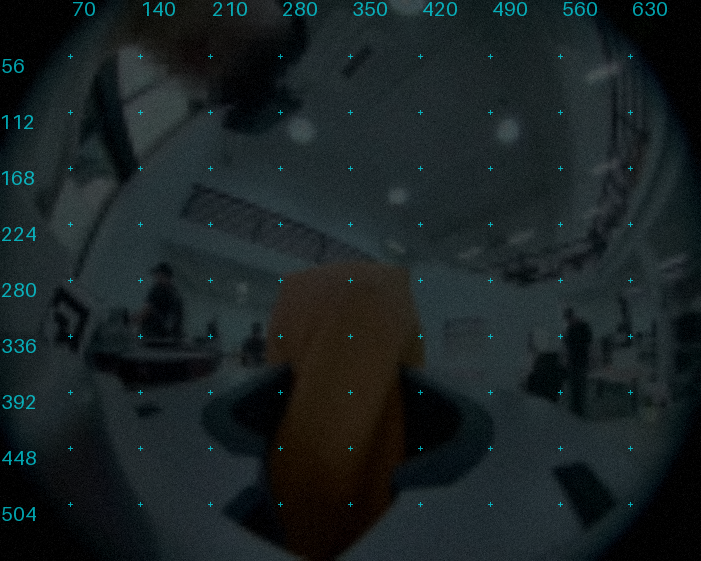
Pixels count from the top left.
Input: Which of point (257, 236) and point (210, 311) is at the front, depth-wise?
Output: point (257, 236)
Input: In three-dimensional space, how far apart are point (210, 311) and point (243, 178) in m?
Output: 5.62 meters
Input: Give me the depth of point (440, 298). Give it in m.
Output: 4.05 meters
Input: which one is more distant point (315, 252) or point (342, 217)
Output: point (342, 217)
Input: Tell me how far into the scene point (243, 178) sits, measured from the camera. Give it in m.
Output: 3.10 meters
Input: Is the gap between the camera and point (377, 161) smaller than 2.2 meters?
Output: no
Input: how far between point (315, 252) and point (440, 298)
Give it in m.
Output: 3.43 meters
